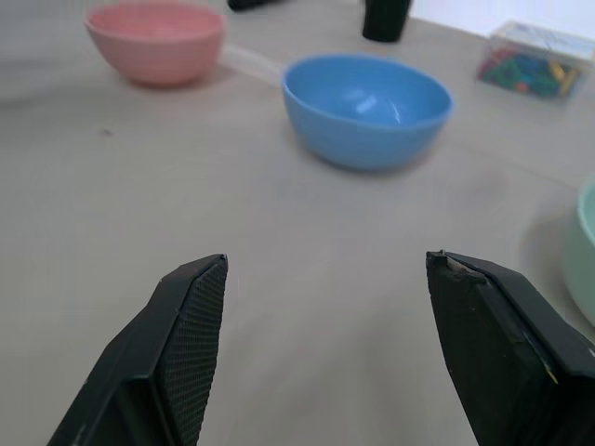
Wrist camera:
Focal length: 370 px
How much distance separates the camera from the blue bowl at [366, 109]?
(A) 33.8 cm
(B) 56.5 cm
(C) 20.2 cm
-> A
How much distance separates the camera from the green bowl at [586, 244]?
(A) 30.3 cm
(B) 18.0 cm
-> B
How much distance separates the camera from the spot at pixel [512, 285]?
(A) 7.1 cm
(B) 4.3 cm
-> A
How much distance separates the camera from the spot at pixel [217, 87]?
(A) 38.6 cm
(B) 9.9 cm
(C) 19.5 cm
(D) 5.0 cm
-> A
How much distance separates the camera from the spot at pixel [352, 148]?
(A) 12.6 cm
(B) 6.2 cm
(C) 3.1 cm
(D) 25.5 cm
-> D
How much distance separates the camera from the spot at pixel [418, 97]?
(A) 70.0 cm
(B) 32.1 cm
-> B
